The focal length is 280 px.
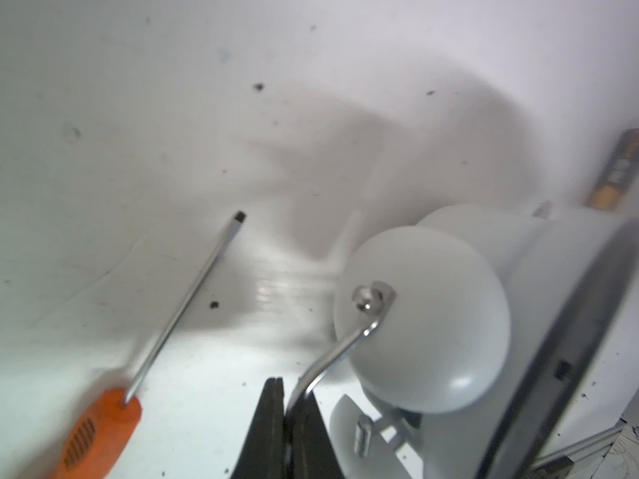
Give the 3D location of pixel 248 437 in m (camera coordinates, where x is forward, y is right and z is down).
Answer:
(0.067, -0.018, 0.045)

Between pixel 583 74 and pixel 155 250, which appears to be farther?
pixel 583 74

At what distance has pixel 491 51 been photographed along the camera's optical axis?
0.390 feet

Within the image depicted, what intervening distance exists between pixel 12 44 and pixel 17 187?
3.1 cm

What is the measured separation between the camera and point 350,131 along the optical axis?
0.331 ft

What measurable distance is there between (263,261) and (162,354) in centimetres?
4.9

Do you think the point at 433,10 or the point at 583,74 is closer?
the point at 433,10

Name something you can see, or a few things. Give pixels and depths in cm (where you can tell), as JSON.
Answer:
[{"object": "bells", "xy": [421, 320]}, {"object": "thin metal handle", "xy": [332, 354]}, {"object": "battery", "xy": [621, 170]}, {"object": "screwdriver", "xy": [101, 429], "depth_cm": 8.3}]

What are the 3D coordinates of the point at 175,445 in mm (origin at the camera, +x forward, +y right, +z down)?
(114, -62, 83)

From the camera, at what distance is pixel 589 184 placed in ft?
0.645

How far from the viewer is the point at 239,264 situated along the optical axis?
10.0 cm

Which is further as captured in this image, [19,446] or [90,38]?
[19,446]

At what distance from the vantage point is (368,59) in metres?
0.095

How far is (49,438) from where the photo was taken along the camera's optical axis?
3.48 inches

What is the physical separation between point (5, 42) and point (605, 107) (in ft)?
0.851

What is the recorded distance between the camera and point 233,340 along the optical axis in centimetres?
11.0

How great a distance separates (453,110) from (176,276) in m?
0.125

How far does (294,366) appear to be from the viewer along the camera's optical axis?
13.1cm
